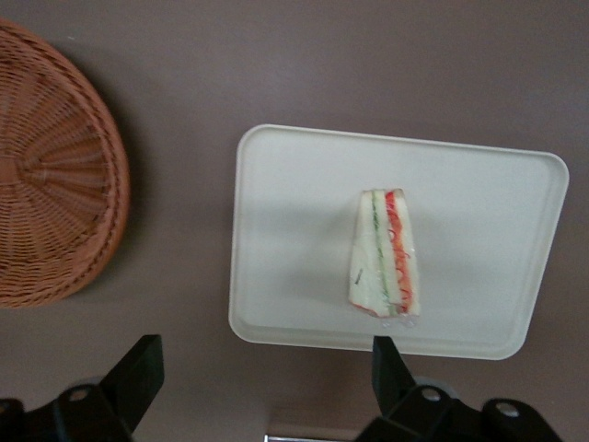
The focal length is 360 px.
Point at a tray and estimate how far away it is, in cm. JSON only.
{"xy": [294, 239], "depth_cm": 42.8}
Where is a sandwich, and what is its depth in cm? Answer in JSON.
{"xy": [386, 252], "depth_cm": 37.7}
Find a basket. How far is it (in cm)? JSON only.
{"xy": [55, 184], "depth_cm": 39.5}
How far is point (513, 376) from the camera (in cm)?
47.7
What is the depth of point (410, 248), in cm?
37.9
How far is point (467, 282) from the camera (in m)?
0.443
